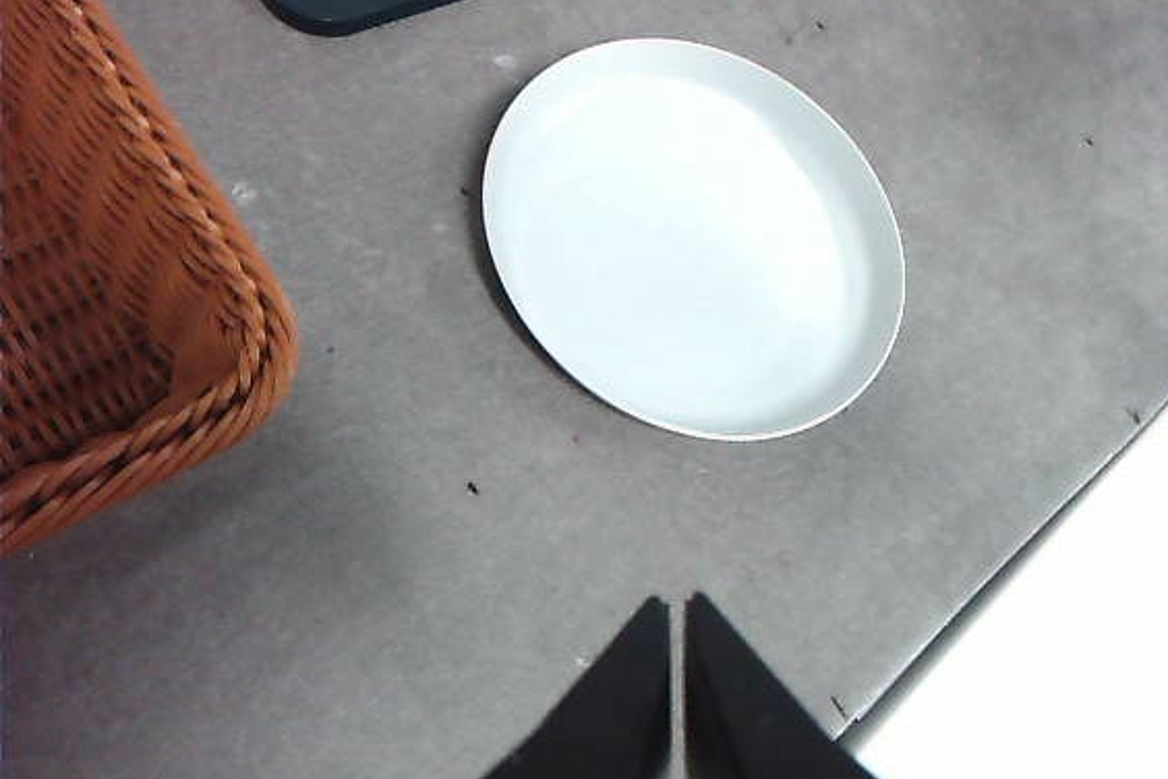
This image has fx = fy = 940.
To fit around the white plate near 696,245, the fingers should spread 18.7 cm.
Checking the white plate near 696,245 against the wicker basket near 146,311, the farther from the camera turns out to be the white plate.
